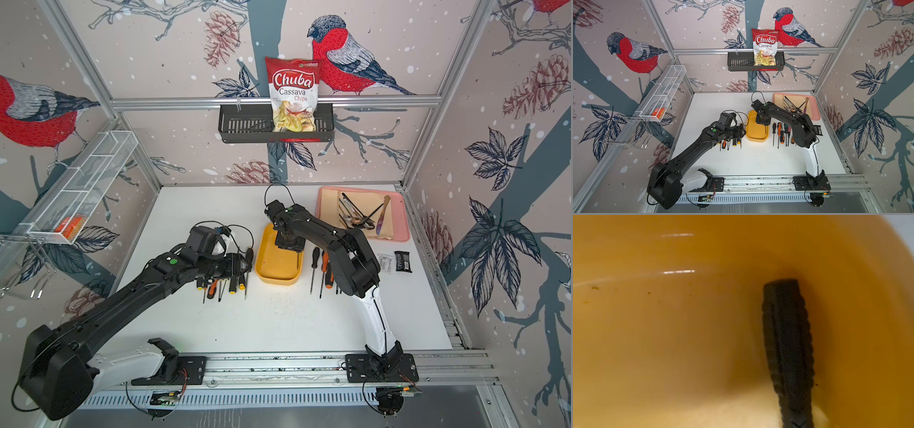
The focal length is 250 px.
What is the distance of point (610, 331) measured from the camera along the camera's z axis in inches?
4.29

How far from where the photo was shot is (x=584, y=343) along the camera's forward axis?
4.27 inches

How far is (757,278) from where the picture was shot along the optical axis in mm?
108

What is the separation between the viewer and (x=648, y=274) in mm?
106

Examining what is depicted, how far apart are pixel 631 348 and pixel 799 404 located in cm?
7.5

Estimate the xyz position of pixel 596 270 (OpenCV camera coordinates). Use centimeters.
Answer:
(-5.8, -1.8, 10.2)

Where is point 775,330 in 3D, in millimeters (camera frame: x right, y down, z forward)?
(12, 3, 93)

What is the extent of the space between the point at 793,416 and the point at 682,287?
0.07 m

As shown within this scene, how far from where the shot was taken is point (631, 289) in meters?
0.11

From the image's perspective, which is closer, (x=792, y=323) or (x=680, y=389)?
(x=792, y=323)

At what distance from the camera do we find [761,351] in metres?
0.11

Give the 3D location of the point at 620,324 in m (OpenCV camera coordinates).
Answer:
(-0.052, 0.002, 0.109)

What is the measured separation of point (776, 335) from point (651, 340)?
5.6cm

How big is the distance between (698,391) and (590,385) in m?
0.05

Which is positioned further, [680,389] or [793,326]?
[680,389]

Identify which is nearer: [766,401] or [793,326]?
[793,326]

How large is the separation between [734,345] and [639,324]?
0.04 metres

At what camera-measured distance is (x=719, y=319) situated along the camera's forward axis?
0.364 ft

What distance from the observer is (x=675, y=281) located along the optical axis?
0.353 feet

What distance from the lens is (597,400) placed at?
0.371 ft
